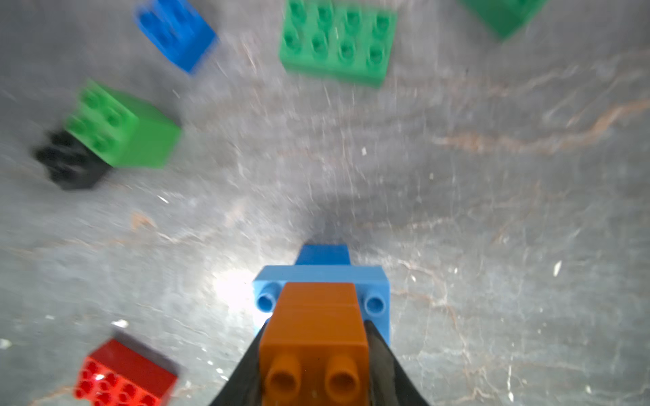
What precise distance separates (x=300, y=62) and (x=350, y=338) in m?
0.13

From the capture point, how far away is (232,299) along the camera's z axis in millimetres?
173

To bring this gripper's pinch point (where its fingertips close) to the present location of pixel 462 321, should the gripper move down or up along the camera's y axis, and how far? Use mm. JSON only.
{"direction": "down", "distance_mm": 27}

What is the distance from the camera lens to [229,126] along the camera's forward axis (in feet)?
0.53

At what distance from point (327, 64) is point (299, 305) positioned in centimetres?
12.0

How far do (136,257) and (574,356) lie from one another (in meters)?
0.32

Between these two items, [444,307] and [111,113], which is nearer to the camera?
[111,113]

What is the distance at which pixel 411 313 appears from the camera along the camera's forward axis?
16.0 cm

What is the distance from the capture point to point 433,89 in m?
0.14

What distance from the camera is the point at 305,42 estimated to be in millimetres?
131

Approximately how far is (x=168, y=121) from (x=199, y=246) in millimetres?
86

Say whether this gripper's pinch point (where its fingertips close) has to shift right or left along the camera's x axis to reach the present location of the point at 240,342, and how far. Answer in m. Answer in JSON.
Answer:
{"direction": "left", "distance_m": 0.060}

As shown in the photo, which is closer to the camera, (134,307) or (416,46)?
(416,46)

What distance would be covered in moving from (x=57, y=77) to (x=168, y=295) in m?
0.17

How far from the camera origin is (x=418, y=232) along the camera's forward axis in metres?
0.15

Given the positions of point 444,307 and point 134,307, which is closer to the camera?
point 444,307

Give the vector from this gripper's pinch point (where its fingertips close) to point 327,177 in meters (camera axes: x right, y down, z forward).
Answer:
(0.005, -0.066, 0.062)

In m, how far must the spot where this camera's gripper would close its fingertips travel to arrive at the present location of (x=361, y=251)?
0.07

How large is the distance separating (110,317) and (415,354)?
24.0 centimetres

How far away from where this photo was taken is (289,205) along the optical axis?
6.35 inches

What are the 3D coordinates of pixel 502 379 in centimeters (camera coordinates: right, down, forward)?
(12.8, 11.5, 15.8)

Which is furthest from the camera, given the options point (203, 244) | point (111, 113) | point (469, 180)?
point (203, 244)

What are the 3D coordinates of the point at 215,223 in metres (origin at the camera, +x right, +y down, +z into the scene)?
(-0.076, 0.015, 0.168)

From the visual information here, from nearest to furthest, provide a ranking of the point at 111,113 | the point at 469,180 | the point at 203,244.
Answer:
1. the point at 111,113
2. the point at 469,180
3. the point at 203,244

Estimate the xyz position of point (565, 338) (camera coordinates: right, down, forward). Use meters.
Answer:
(0.166, 0.085, 0.152)

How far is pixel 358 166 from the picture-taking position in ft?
0.51

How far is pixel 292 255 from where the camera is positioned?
0.17 m
